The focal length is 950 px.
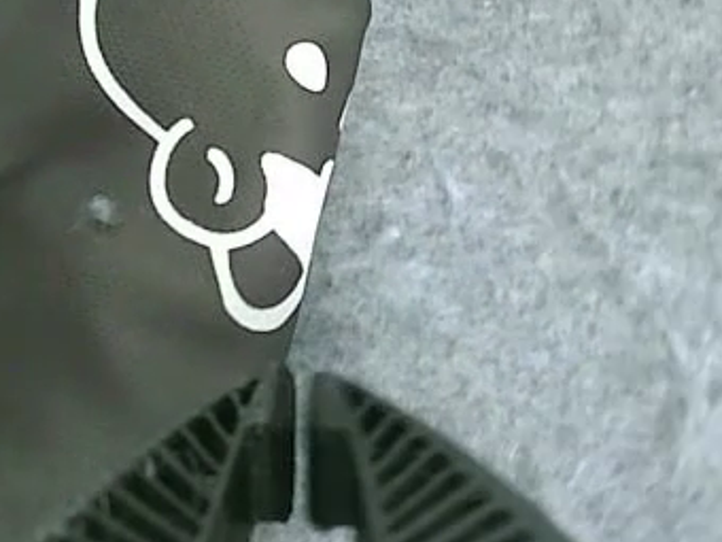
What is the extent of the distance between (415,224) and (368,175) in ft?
0.054

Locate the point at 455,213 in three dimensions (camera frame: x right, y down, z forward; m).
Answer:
(0.021, -0.013, 0.213)

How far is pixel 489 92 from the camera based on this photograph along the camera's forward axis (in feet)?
0.726

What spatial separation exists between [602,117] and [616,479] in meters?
0.080

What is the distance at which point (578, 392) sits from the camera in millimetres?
196

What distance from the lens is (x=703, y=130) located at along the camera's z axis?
211 millimetres

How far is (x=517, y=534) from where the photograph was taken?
9.7cm

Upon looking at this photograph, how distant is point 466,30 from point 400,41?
0.016 metres

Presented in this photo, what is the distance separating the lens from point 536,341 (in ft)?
0.660

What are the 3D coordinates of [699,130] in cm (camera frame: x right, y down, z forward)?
(7.6, -3.2, 21.1)

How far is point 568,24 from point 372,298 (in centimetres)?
8.1

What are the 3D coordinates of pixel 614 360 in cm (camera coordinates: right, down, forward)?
(5.3, 1.9, 19.7)

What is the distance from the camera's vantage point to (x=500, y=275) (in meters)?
0.207

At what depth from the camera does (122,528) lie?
9.8 cm

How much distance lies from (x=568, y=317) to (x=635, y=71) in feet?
0.203

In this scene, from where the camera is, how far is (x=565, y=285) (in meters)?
0.204

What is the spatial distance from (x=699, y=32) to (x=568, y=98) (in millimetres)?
35

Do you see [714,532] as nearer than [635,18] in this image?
Yes

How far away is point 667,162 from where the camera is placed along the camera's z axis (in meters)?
0.210
